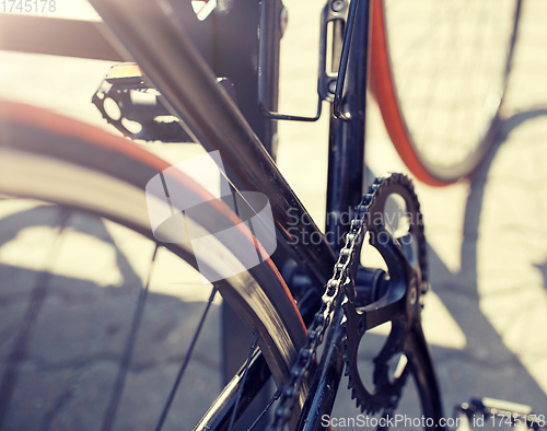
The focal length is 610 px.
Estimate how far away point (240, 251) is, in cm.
42.3
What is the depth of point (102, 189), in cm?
37.7
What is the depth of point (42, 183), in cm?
36.1
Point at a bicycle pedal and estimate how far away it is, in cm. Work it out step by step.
Position in the image: (136, 107)
Opposite edges: (104, 79), (190, 141)
Span in pixels = √((190 - 104)² + (141 - 79)²) = 106 px
Real span ≈ 9.0 cm
Depth = focal length · real span / span in pixels = 610 · 9.0 / 106 = 51.8 cm
